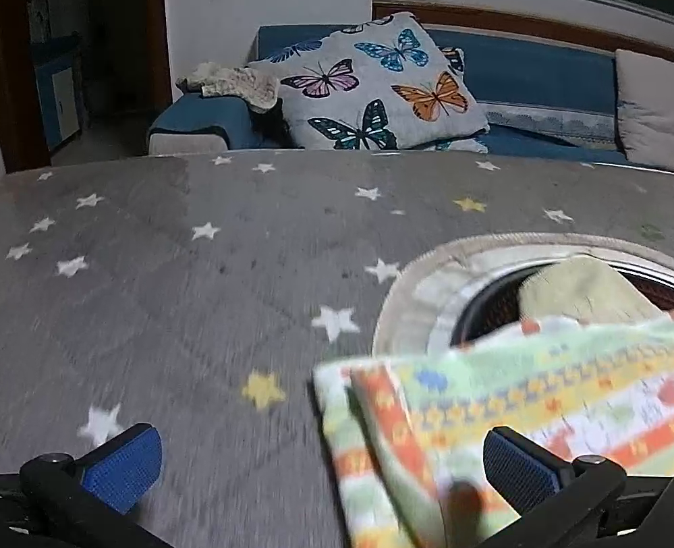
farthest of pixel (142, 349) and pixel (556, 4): Pixel (556, 4).
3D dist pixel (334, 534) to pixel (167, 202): 317 millimetres.
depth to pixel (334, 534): 162 millimetres.
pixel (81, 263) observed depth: 320 millimetres.
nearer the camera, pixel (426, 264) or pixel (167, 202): Pixel (426, 264).
